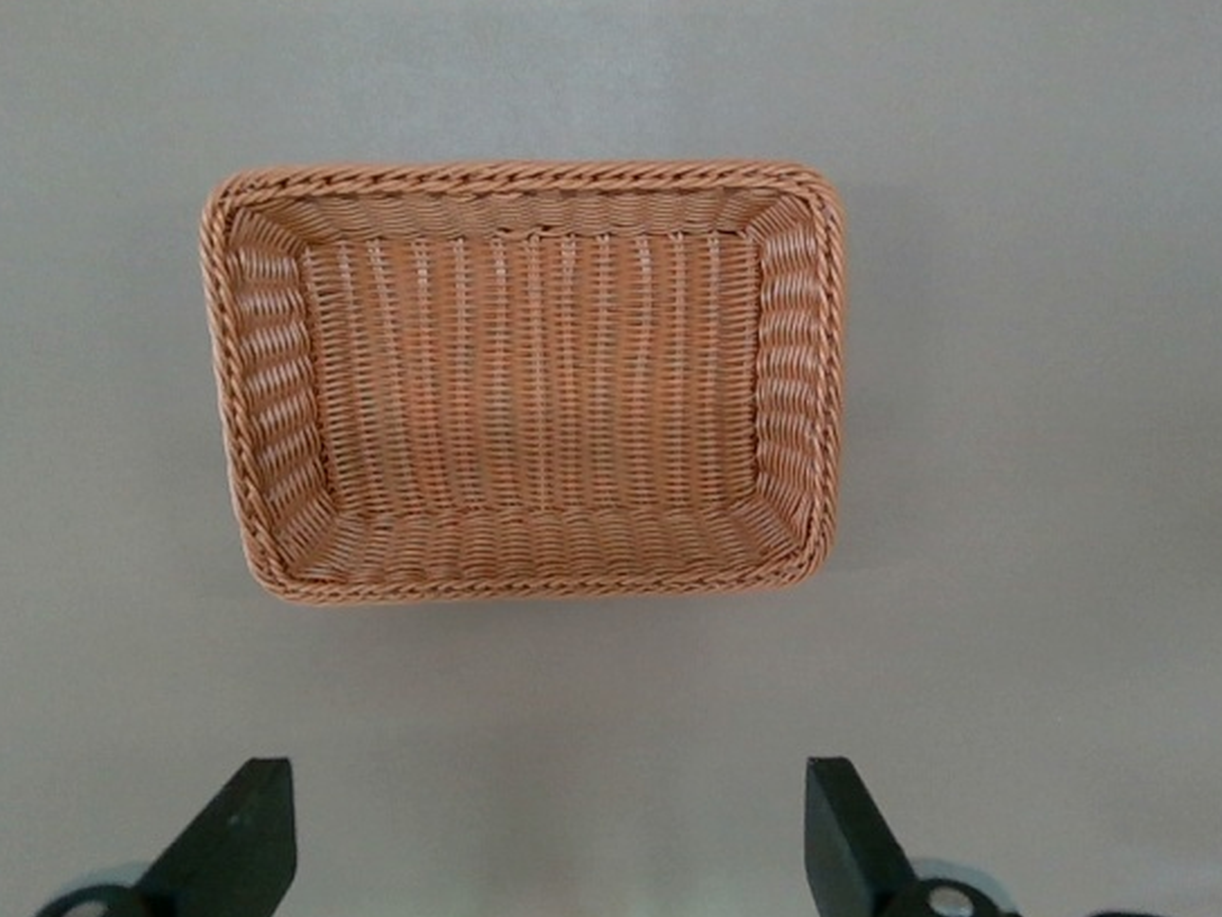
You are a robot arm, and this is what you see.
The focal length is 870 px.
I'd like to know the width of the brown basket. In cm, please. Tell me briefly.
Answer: Something like 23.8 cm.
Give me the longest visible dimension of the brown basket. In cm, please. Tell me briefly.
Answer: About 33.7 cm.
